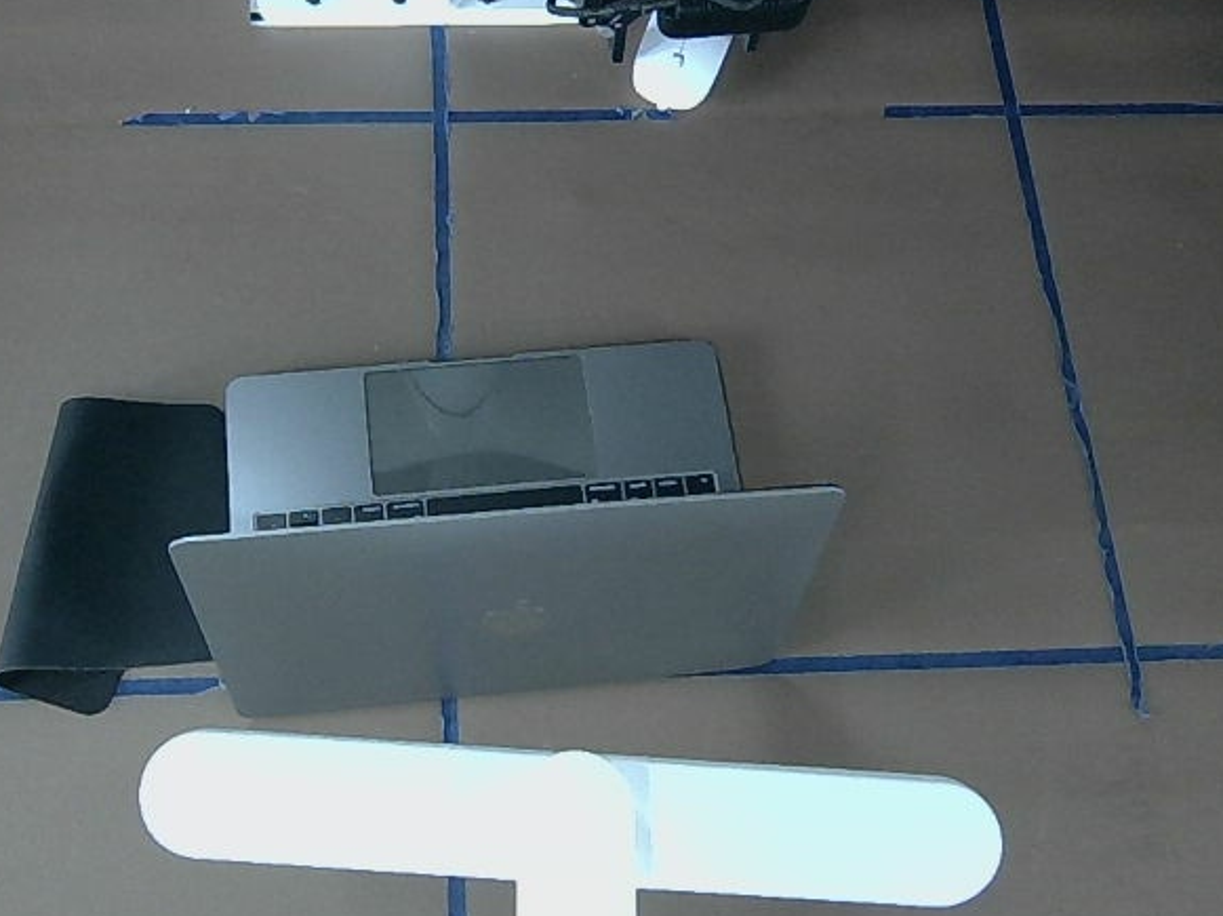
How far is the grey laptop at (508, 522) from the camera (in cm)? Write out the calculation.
Endpoints: (492, 353), (524, 691)
Actual size: about 21.6 cm
Size in the image = sqrt((524 - 492)^2 + (691 - 353)^2) = 340 px
Focal length: about 1450 px
Depth = focal length * actual size / size in the image = 1450 * 21.6 / 340 = 92.1 cm
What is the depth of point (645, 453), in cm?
88.6
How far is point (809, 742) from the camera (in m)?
0.828
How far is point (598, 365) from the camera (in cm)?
91.6
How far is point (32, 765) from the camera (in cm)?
80.8
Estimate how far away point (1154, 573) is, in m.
0.883
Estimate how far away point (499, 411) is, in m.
0.894
